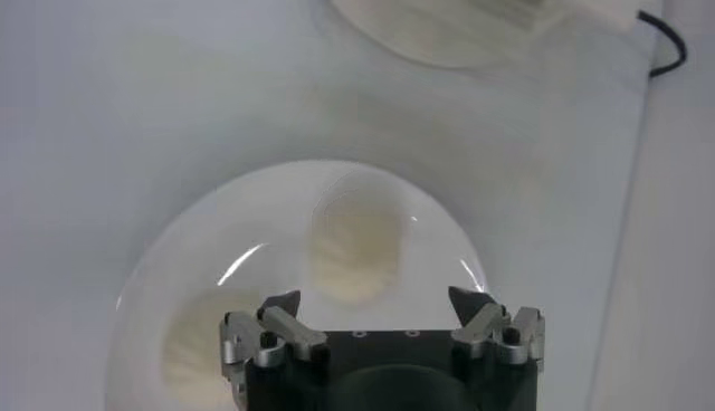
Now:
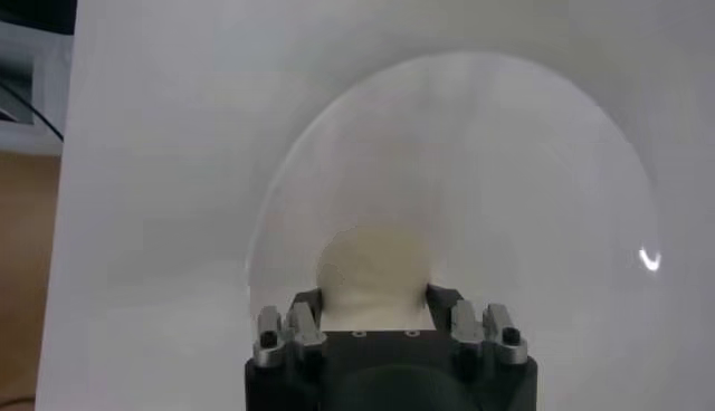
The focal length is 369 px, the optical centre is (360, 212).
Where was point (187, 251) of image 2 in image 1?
[55, 314]
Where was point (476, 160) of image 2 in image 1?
[341, 246]
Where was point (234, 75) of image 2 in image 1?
[122, 157]
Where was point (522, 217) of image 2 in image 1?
[381, 297]
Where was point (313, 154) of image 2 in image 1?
[184, 237]
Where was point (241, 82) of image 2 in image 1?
[129, 164]
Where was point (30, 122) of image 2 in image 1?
out of view
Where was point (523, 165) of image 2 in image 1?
[384, 253]
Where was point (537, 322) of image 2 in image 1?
hidden
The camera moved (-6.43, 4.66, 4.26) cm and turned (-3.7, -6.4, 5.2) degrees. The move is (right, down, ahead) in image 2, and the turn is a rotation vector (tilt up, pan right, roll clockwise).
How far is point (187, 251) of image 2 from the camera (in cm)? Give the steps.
Same point in image 1: (55, 314)
Lens distortion: small
Corrected for the turn = (55, 314) rotated by (3.7, 6.4, -5.2) degrees = (131, 305)
Shift in x = 131 - 187 = -56 px
Pixels from centre = 131 - 360 = -229 px
Depth = (focal length * move right - pixels from centre * move ahead) / shift = (369 * (-6.43) - (-229) * 4.26) / (-56) = (-2372.67 - (-975.54)) / (-56) = -1397.13 / (-56) = 24.9 cm
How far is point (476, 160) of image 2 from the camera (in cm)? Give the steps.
Same point in image 1: (341, 246)
Lens distortion: small
Corrected for the turn = (341, 246) rotated by (3.7, 6.4, -5.2) degrees = (384, 222)
Shift in x = 384 - 476 = -92 px
Pixels from centre = 384 - 360 = 24 px
Depth = (focal length * move right - pixels from centre * move ahead) / shift = (369 * (-6.43) - 24 * 4.26) / (-92) = (-2372.67 - 102.24) / (-92) = -2474.91 / (-92) = 26.9 cm
